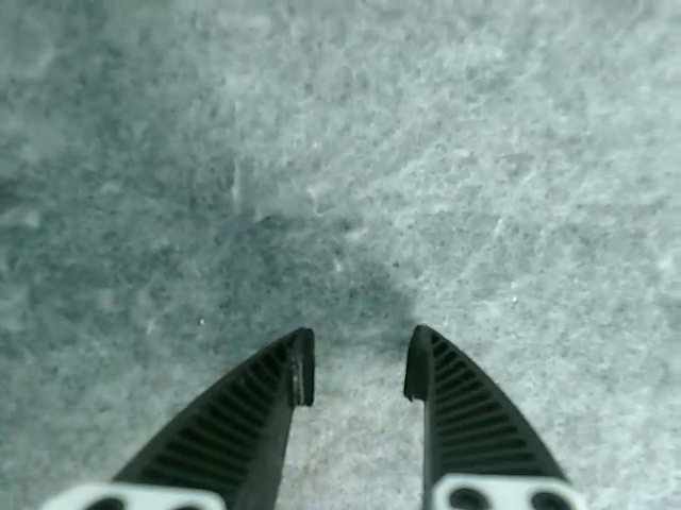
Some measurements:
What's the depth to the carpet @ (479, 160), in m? 0.128 m.
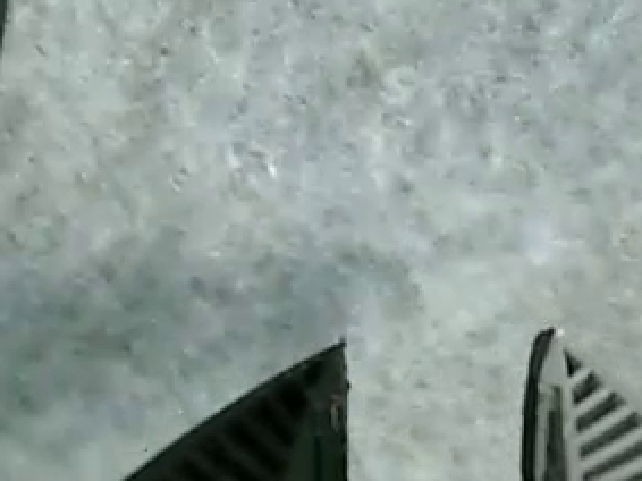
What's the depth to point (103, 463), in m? 0.170 m.
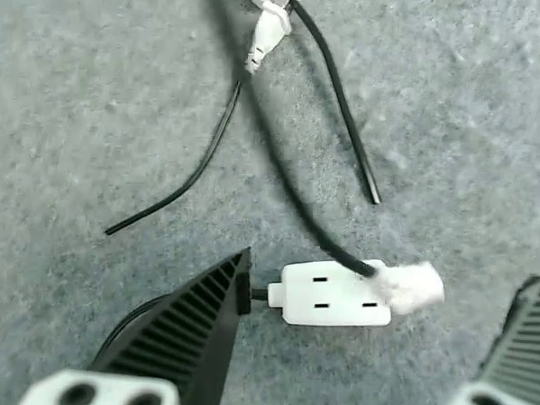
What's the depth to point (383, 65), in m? 0.229 m.
